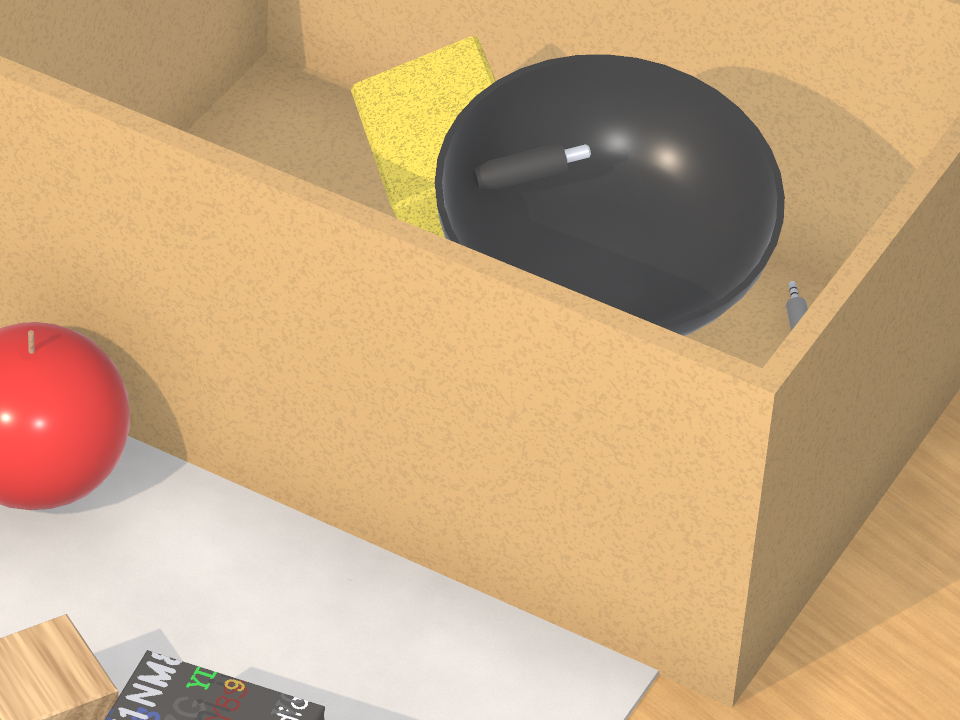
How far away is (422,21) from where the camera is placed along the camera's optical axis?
1.79 meters

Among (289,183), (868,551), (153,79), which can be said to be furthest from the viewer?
(153,79)

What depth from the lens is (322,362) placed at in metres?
1.57

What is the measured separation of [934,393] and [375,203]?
0.27 metres

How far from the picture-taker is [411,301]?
1.52m

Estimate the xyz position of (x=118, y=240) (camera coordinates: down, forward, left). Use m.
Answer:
(-0.048, 1.592, 0.144)

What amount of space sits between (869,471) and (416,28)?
1.052ft

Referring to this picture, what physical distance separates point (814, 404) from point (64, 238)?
0.32 meters

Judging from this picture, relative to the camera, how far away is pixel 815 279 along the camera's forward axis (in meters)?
1.76

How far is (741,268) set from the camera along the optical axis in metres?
1.60

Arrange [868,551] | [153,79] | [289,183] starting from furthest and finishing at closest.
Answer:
[153,79] > [868,551] > [289,183]

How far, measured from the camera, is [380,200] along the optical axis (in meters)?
1.78

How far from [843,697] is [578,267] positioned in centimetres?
20.4

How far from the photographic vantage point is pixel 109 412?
1597 millimetres

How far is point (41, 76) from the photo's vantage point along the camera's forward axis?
1.57m

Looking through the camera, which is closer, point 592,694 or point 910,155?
point 592,694

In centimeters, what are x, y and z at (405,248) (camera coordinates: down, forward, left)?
(-4.2, 150.9, 2.8)

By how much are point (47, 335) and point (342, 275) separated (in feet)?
0.46

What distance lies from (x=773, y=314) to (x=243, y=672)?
31.3 cm

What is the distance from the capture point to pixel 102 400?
159.4cm

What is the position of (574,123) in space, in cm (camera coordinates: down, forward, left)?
(-9.7, 164.1, -3.9)

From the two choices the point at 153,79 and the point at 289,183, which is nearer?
the point at 289,183
